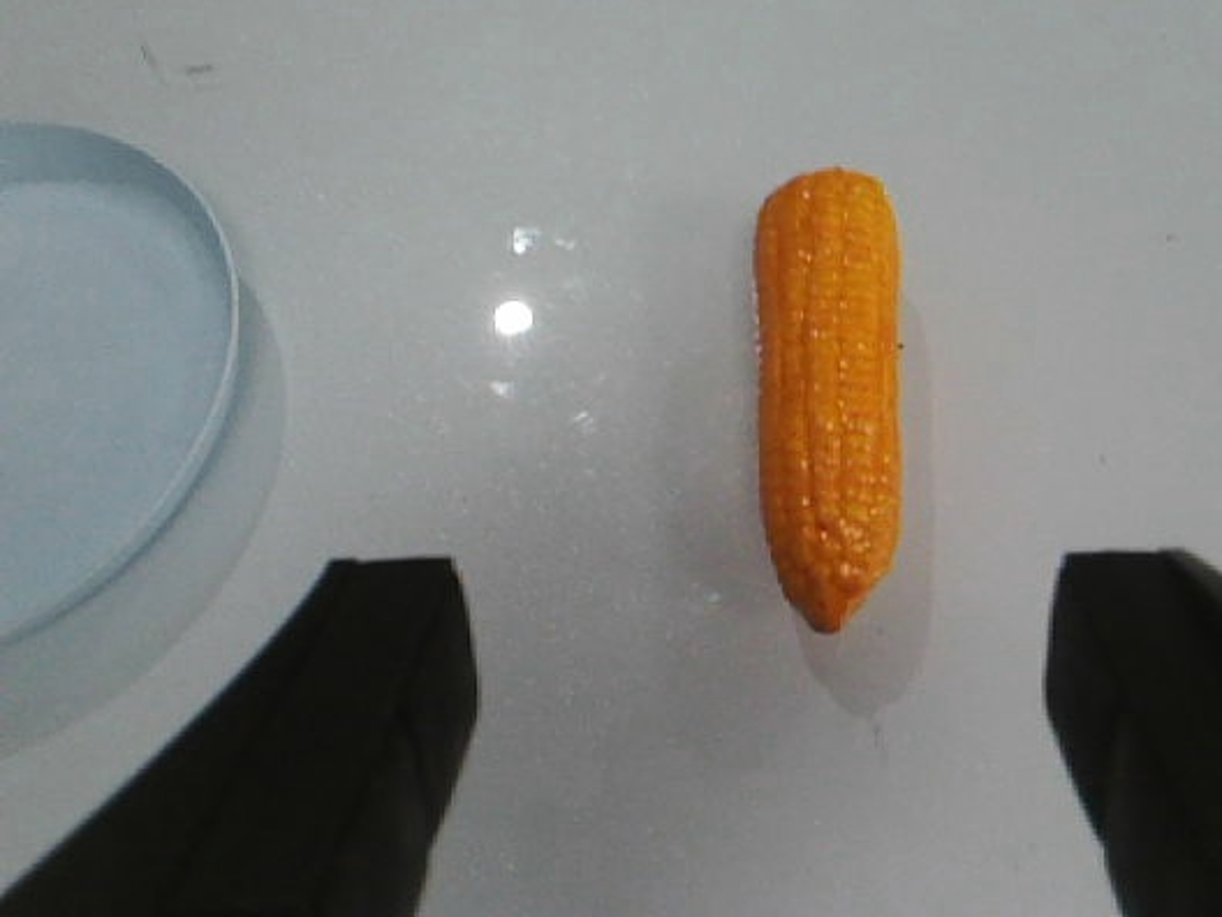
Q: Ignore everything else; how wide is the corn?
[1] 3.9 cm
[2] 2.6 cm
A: [1]
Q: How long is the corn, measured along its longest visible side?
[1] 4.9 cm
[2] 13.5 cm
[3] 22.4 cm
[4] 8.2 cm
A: [2]
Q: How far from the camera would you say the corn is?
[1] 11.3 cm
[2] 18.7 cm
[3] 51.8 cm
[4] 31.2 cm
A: [4]
